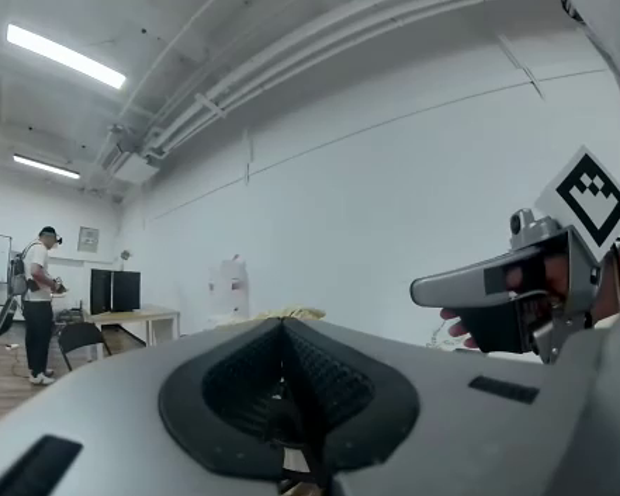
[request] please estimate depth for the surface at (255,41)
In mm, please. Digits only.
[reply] 1628
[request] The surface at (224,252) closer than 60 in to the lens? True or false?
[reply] false
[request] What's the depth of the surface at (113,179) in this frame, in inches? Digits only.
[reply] 124.2
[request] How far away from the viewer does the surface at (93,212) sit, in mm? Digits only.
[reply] 3283
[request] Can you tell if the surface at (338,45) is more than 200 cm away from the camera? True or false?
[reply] false
